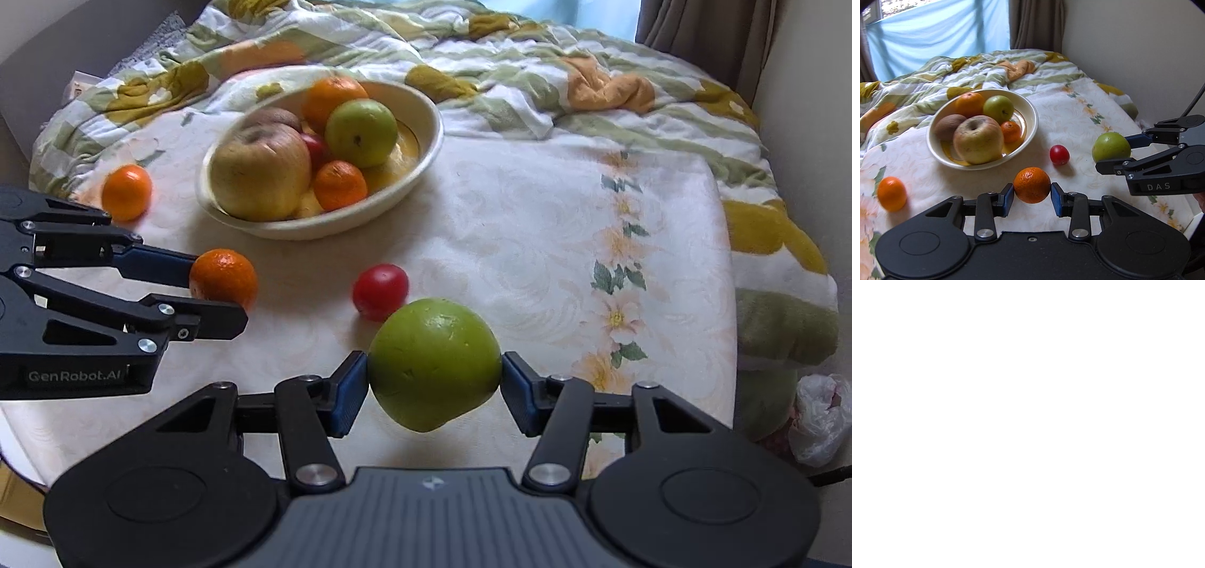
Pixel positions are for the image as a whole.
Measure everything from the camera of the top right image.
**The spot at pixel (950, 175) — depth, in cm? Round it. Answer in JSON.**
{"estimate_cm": 23}

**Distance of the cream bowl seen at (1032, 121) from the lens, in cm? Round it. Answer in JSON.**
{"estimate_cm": 27}

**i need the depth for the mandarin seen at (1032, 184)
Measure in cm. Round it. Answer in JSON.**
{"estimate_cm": 14}

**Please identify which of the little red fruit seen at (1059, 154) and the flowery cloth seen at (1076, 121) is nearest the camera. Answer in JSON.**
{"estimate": "little red fruit"}

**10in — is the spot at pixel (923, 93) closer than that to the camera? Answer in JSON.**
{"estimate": false}

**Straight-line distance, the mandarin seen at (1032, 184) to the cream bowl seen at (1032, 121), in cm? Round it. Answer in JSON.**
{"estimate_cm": 15}

